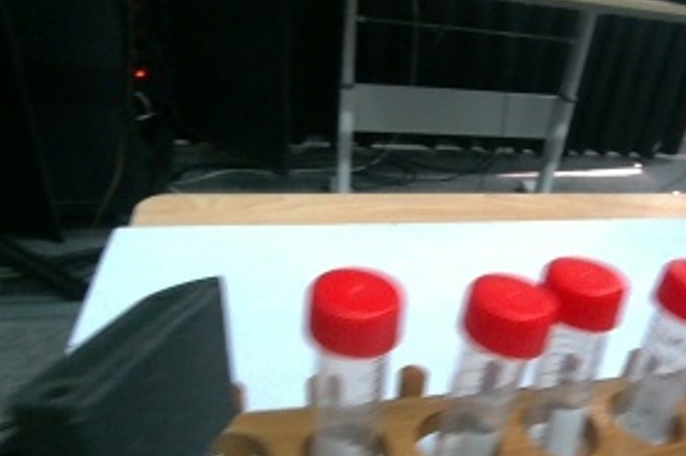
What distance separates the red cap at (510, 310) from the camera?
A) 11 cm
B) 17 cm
A)
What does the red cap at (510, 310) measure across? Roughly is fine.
2 cm.
